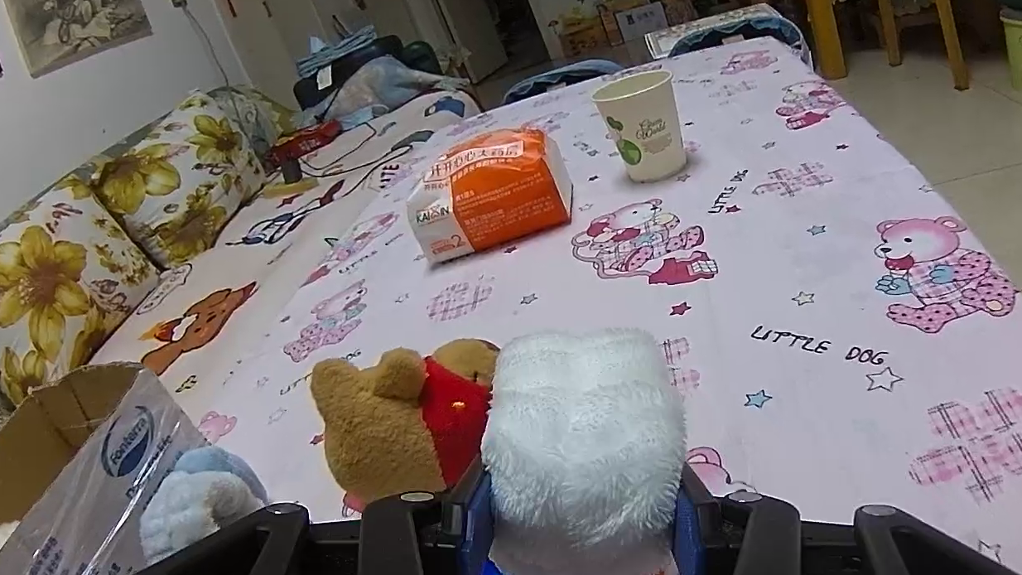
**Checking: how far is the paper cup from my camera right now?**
16.1 inches

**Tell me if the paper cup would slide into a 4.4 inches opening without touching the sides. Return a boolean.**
True

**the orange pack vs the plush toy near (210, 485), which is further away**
The orange pack

